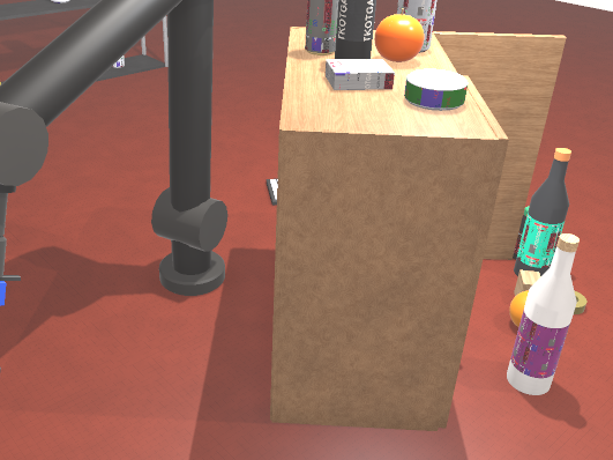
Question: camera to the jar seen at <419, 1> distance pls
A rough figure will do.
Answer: 1.1 m or so.

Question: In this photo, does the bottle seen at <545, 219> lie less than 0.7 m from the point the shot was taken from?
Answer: No

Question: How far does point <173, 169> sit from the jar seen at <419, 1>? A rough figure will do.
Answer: I'd say 0.5 m.

